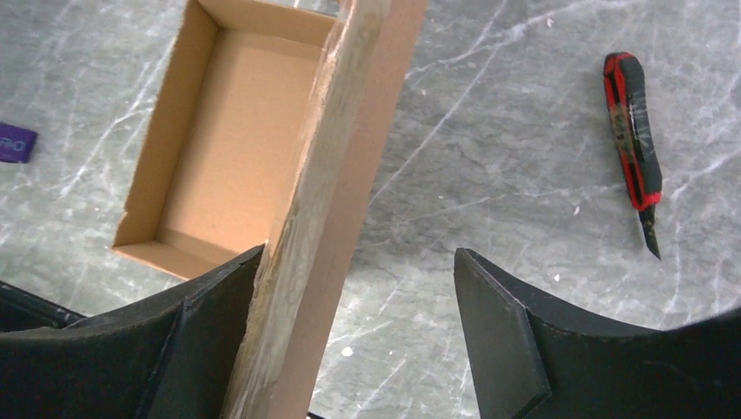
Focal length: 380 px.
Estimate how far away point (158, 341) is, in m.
0.075
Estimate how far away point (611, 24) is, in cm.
36.5
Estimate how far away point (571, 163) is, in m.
0.364
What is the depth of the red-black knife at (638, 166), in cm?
34.3
